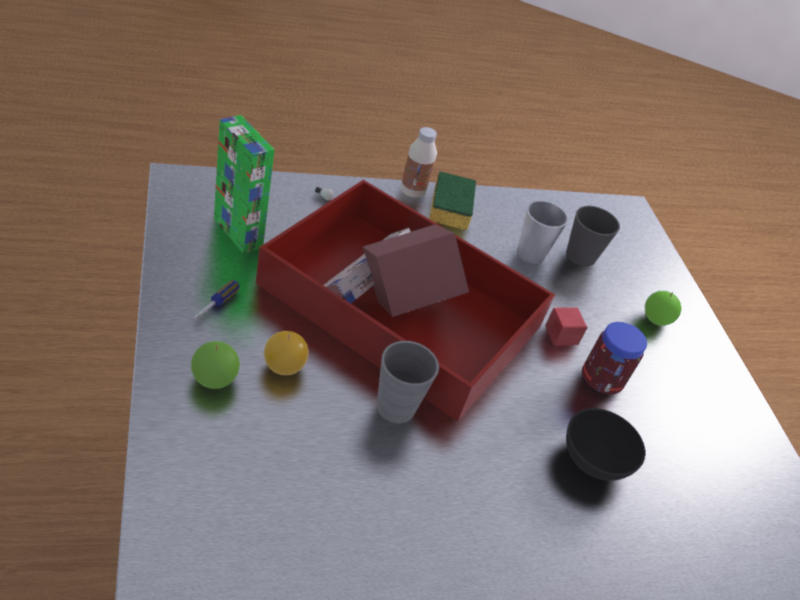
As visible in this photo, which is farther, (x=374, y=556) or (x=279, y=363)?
(x=279, y=363)

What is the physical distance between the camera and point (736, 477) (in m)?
1.17

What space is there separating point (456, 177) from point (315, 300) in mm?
451

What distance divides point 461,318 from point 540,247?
21.7 centimetres

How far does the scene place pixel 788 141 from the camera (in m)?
3.37

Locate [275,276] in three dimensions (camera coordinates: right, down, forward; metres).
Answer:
(-0.187, -0.035, 1.217)

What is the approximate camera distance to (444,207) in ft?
4.70

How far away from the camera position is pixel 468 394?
1101 millimetres

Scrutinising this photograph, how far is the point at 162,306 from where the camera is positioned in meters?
1.18

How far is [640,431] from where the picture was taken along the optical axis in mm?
1199

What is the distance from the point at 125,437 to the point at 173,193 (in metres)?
0.63

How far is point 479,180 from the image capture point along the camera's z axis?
2.70 m

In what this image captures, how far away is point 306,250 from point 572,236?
0.47m

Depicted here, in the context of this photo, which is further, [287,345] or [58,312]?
[58,312]

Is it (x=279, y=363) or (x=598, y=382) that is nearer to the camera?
(x=279, y=363)

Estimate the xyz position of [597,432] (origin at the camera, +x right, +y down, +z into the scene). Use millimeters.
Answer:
(283, 190, 1164)

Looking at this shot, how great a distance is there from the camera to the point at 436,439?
43.76 inches
